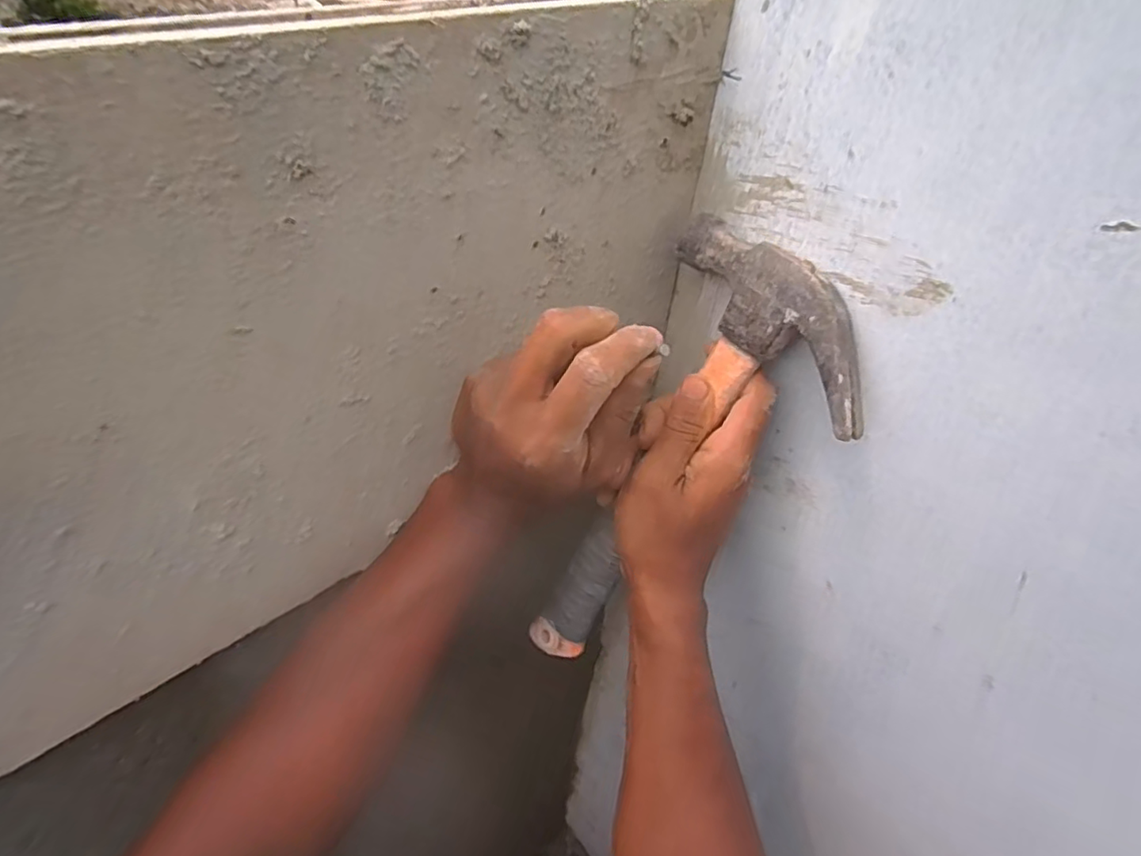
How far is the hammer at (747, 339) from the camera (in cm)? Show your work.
Edges: (720, 221), (552, 657)
Actual size parallel to the image plane ≈ 27.3 cm
Size in the image = √((720 − 552)² + (657 − 221)²) = 467 px
Focal length ≈ 600 px
Depth = focal length × actual size ÷ size in the image = 600 × 27.3 ÷ 467 = 35.1 cm
